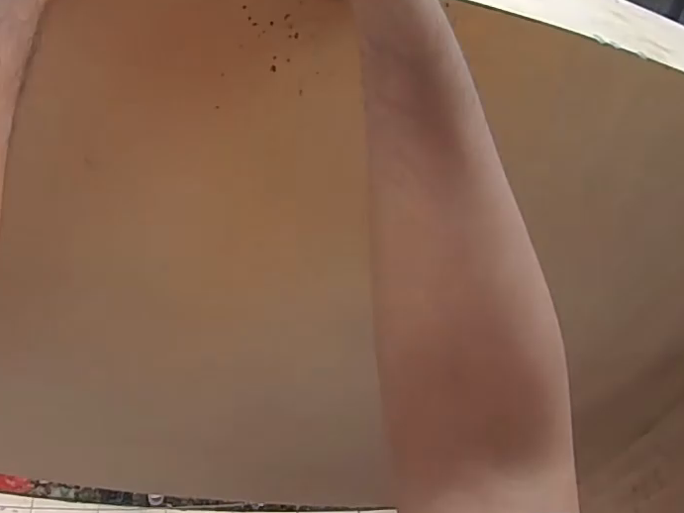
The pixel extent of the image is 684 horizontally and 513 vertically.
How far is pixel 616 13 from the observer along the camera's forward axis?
0.467m

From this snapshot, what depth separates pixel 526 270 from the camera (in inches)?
10.83

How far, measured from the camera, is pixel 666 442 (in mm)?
967

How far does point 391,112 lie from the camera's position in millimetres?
286

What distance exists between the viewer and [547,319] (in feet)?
0.897

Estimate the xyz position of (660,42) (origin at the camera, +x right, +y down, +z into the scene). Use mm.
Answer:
(295, -178, 461)

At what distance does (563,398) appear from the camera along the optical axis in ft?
0.892

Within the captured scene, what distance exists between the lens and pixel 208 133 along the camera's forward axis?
16.08 inches

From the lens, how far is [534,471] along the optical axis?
258 mm

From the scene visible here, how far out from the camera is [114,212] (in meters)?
0.468
